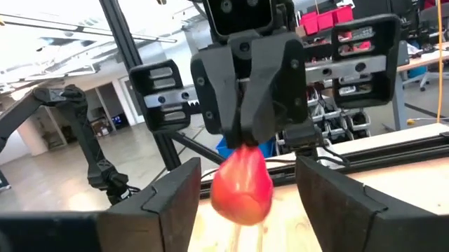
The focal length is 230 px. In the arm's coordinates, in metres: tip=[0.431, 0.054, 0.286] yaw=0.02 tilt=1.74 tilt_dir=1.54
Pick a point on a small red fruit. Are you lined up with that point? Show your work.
Small red fruit: at (241, 189)
Where the gripper would land if it went straight down: (247, 165)
Error right in the image ≈ -0.005 m
Error up in the image ≈ -0.029 m
Image right, in the arm's axes = (cos(yaw), sin(yaw)) = (cos(0.02), sin(0.02)) = (1.000, 0.020)
Image up, in the arm's axes = (-sin(yaw), cos(yaw)) = (-0.020, 1.000)
Move = error right × image right + error up × image up = -0.005 × (1.000, 0.020) + (-0.029) × (-0.020, 1.000) = (-0.004, -0.029) m
New position = tip + move = (0.431, 0.054) + (-0.004, -0.029) = (0.427, 0.025) m
Length of the move = √((-0.004)² + (-0.029)²) = 0.029 m
Lined up (within 0.02 m)? 0.029 ≥ 0.02, so no
